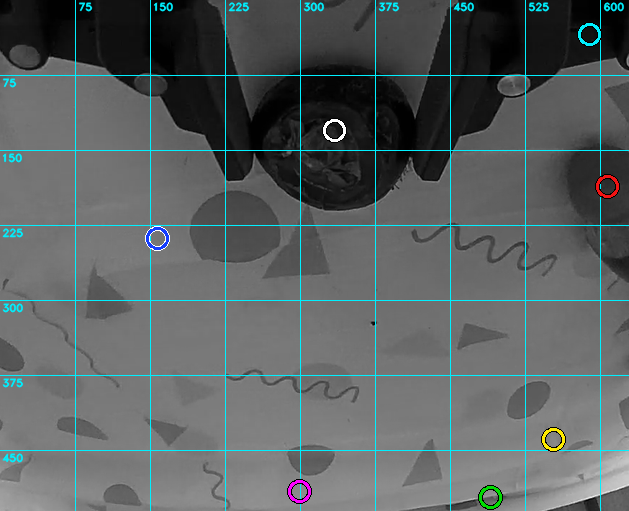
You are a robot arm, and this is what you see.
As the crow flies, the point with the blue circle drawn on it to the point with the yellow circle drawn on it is twenty-six centimetres.
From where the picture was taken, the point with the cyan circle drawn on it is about six centimetres away.
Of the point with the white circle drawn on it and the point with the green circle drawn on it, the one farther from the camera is the point with the green circle drawn on it.
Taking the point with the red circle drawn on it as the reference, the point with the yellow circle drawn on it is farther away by twelve centimetres.
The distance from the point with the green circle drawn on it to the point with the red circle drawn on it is thirty-four centimetres.
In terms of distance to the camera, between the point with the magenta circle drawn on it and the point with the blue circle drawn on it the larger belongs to the point with the magenta circle drawn on it.
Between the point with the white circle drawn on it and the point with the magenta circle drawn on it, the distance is twenty-three centimetres.
